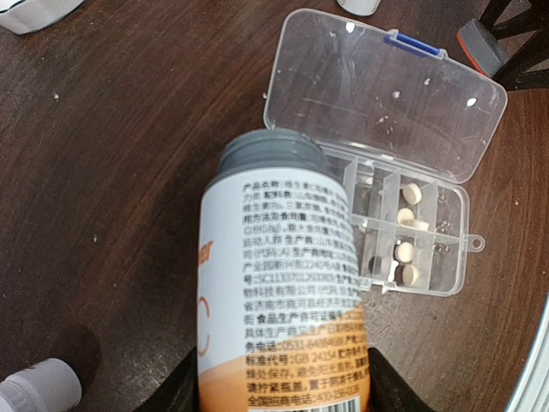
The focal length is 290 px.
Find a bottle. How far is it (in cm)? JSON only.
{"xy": [280, 345], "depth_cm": 6.1}
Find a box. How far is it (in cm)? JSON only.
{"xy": [397, 113], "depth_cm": 13.5}
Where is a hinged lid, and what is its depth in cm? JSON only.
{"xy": [357, 86], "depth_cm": 12.8}
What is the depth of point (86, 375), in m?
0.12
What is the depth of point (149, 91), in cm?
15.9
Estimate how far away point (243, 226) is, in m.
0.07
